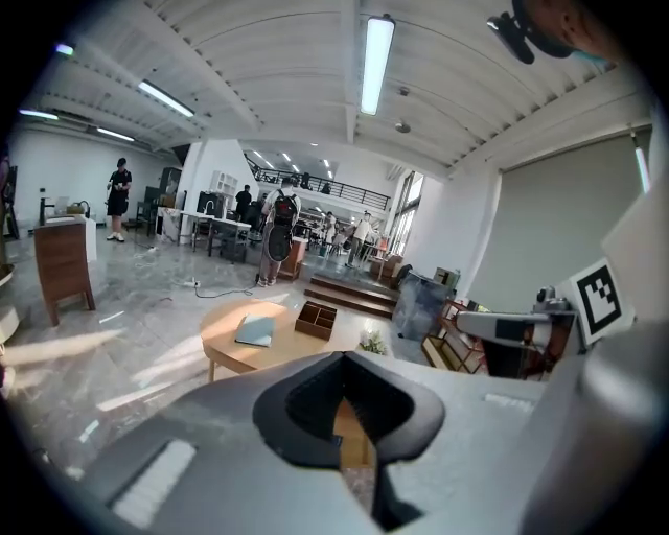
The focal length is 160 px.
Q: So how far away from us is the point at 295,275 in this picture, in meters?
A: Around 2.664 meters.
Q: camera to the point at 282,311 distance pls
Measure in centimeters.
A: Around 89.4 centimeters.
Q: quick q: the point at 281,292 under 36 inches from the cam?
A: No.
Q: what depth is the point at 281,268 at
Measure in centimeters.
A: Around 261.3 centimeters.
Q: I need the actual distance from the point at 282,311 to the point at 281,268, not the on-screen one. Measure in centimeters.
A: Around 186.5 centimeters.
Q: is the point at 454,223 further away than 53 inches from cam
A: Yes.
